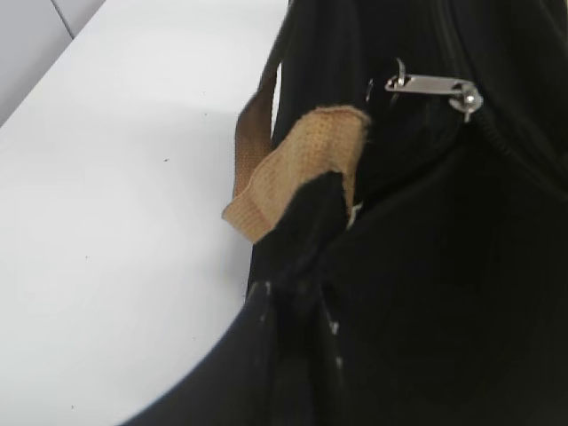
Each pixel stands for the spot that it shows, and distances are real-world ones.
Tell me the distance between the point at column 229, row 235 and the point at column 36, row 374. -> 0.138 m
Give the depth of the point at column 185, row 138 relative to the camera. -> 0.364 m
What's the length of the vector from the point at column 19, row 155 to the point at column 140, row 133? -> 0.101 m
Is the point at column 188, row 276 further away from the camera than the point at column 140, row 133? -> no
What's the depth to the point at column 19, row 155? -> 0.369 m
Is the separation between the point at column 170, row 174 and the camera under 0.6 m? -> yes
